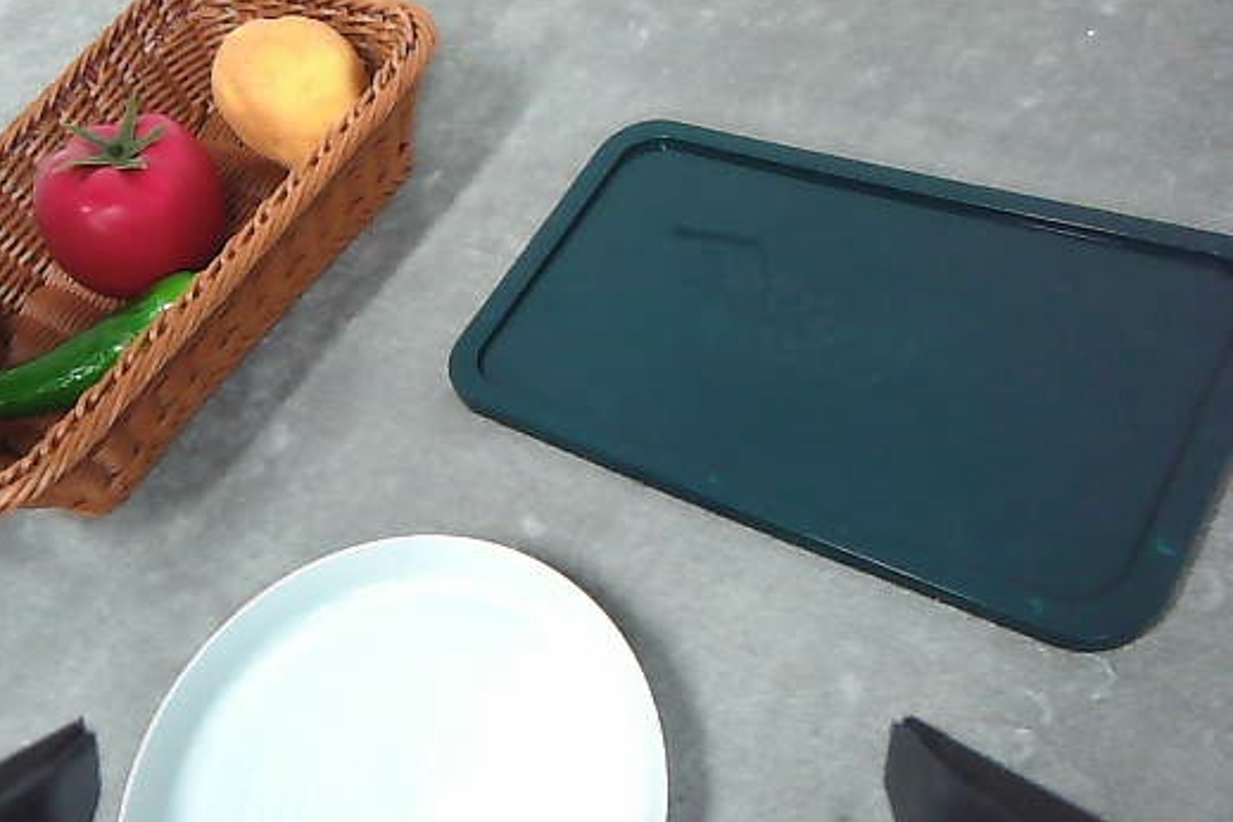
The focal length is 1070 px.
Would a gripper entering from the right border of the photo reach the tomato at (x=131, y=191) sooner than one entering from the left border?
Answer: no
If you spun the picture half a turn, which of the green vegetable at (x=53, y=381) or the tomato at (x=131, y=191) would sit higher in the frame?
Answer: the green vegetable
